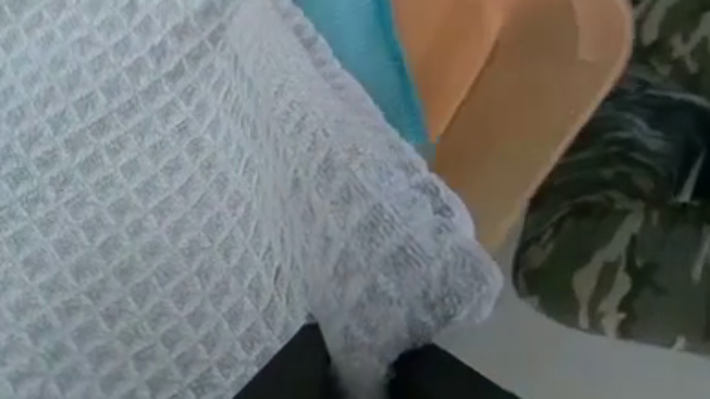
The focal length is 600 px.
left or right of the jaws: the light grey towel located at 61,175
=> left
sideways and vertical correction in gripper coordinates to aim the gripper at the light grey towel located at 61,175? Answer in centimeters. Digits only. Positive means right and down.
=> [-6.9, -2.1]
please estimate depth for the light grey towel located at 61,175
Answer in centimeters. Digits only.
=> 15.0
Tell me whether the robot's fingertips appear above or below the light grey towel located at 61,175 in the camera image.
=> below
